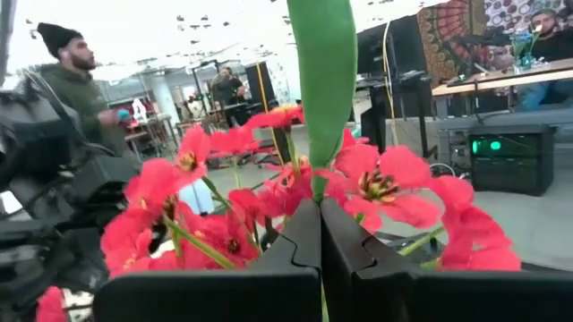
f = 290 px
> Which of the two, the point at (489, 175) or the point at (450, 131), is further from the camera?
The point at (450, 131).
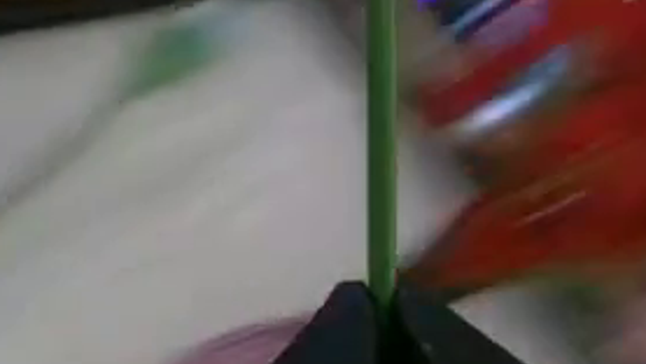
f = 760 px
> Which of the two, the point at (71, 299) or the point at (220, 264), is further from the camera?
The point at (220, 264).
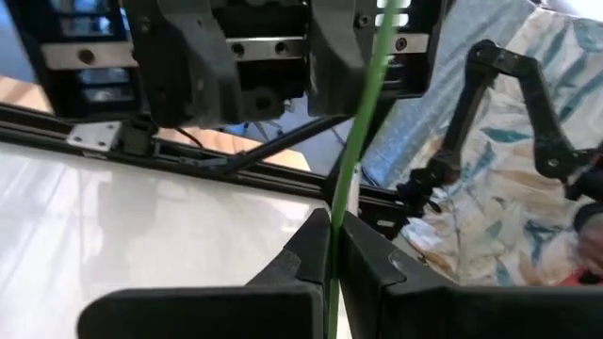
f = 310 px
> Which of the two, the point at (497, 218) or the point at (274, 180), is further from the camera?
The point at (497, 218).
